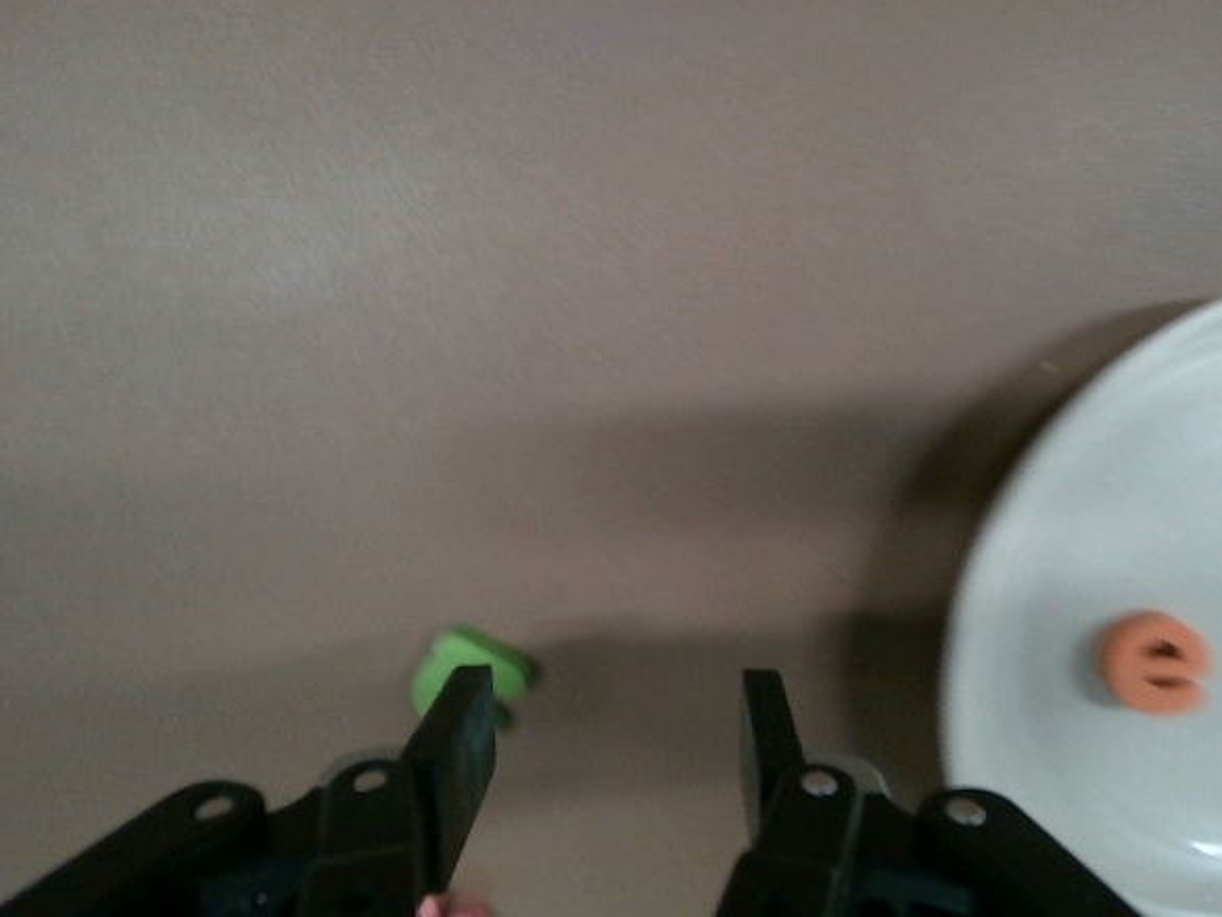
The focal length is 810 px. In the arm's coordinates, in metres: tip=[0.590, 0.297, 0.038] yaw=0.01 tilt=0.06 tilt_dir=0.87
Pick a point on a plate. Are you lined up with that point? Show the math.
Plate: at (1177, 494)
Spot straight below the gripper: (623, 640)
Error right in the image ≈ 0.141 m
Error up in the image ≈ 0.036 m
Image right, in the arm's axes = (cos(yaw), sin(yaw)) = (cos(0.01), sin(0.01)) = (1.000, 0.010)
Image up, in the arm's axes = (-sin(yaw), cos(yaw)) = (-0.010, 1.000)
Move = error right · image right + error up · image up = 0.141 · (1.000, 0.010) + 0.036 · (-0.010, 1.000) = (0.141, 0.037) m
Goal = tip + move = (0.590, 0.297) + (0.141, 0.037) = (0.731, 0.334) m
Distance to move = √(0.141² + 0.037²) = 0.146 m
Lined up (within 0.02 m)? 0.146 ≥ 0.02, so no
